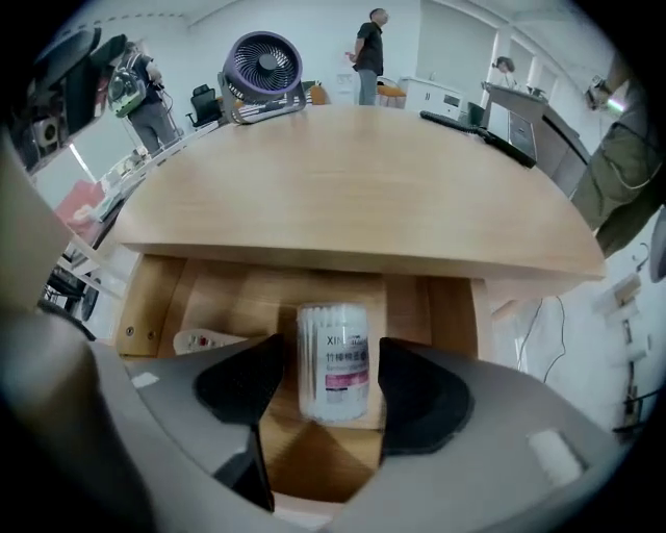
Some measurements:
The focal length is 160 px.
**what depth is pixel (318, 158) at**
Looks like 9.8 centimeters.

